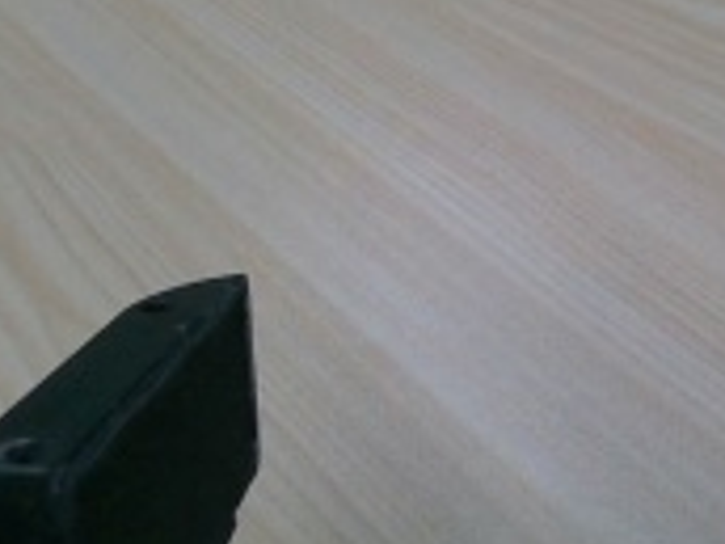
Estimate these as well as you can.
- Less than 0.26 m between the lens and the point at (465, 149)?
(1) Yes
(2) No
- 1
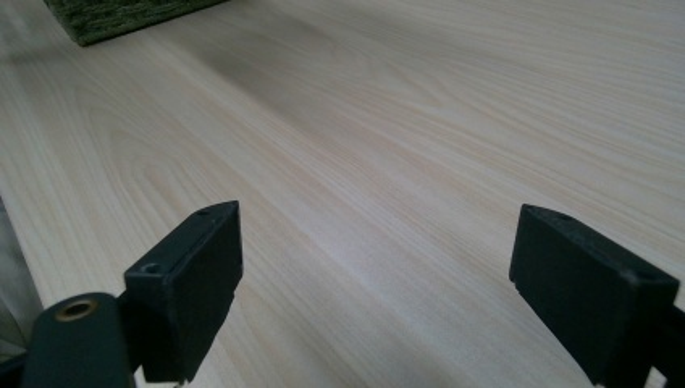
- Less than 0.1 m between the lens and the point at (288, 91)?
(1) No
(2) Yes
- 1
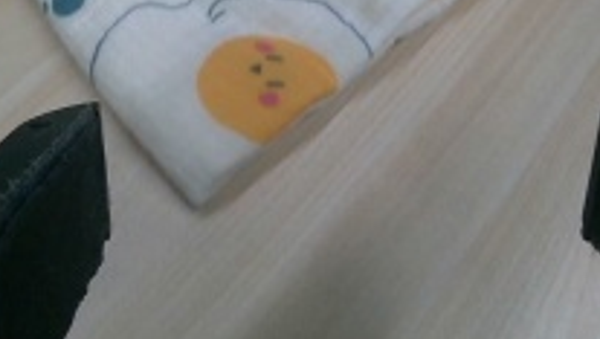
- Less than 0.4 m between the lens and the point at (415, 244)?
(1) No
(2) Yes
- 2
